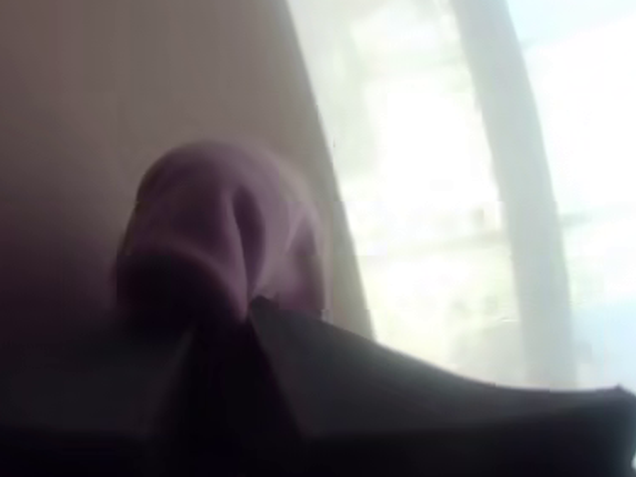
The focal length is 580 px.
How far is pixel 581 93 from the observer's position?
1.784 feet

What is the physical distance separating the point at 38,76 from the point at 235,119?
0.139 m

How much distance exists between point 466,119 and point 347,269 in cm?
23.5

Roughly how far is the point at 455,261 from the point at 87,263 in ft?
1.612

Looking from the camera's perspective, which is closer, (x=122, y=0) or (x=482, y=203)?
(x=122, y=0)

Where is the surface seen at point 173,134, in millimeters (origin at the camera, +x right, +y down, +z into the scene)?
(-59, -42, 230)

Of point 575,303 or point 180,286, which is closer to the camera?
point 180,286

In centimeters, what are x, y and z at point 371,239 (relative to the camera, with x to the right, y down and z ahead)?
(5.6, 0.1, 61.5)

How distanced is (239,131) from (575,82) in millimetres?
410

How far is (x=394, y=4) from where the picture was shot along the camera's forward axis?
0.553 meters

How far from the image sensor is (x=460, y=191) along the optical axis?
0.591 metres

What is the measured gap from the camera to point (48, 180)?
0.158 metres

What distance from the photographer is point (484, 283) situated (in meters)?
0.610

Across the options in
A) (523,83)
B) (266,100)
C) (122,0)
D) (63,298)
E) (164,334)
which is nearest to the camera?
(164,334)

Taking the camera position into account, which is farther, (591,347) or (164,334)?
(591,347)

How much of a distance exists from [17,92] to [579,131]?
54.5cm

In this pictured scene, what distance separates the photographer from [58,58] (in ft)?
0.550

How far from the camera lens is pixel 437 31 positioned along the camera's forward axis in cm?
55.4

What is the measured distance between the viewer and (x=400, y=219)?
607 mm

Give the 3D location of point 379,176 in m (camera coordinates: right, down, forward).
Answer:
(0.064, -0.063, 0.598)

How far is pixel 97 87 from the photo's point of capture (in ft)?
0.608

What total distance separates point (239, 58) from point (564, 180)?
400 millimetres

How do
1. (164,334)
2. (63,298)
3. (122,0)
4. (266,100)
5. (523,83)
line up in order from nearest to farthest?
(164,334) → (63,298) → (122,0) → (266,100) → (523,83)
